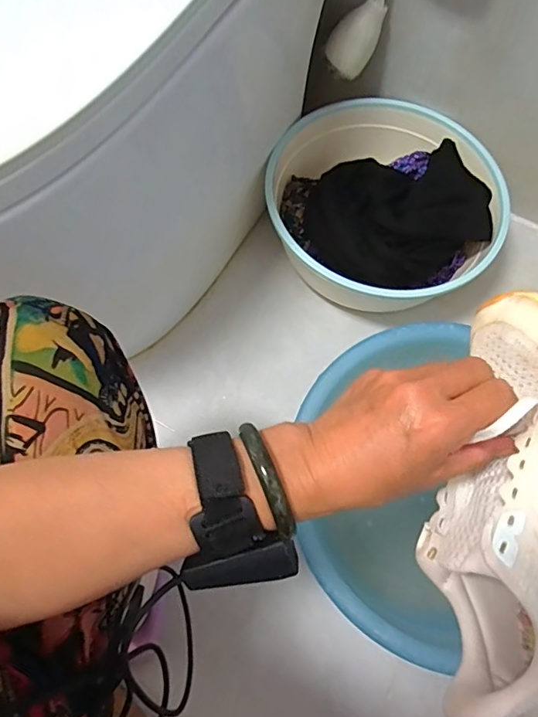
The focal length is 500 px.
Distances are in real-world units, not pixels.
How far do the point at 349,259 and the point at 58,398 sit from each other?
21.81 inches

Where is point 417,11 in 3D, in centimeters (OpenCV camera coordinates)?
(20.7, -48.4, 70.6)

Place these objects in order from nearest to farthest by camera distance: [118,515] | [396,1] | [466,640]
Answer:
[118,515] → [466,640] → [396,1]

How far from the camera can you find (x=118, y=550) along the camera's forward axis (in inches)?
9.82

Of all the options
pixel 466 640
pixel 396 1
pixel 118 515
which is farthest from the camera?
pixel 396 1

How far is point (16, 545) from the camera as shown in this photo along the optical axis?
9.16 inches

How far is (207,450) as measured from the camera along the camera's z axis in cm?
28.4

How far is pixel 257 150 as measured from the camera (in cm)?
72.1

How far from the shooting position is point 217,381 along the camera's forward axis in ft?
2.518

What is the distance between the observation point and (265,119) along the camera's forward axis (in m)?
0.688

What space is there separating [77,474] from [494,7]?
0.762 m

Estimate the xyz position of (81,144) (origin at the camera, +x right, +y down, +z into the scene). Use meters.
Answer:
(-0.147, -0.167, 0.394)

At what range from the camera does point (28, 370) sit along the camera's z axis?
0.290 metres

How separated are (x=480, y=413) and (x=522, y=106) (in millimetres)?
679

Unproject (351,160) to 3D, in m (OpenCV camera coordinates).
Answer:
(0.135, -0.323, 0.820)

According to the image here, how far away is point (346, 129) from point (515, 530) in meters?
0.722

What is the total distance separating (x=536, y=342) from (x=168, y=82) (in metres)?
0.371

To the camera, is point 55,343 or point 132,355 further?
point 132,355

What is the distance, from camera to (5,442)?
28.6cm

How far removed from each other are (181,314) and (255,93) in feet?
1.074

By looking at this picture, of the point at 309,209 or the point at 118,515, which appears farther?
the point at 309,209

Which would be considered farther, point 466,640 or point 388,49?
point 388,49

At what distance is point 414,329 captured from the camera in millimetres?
646
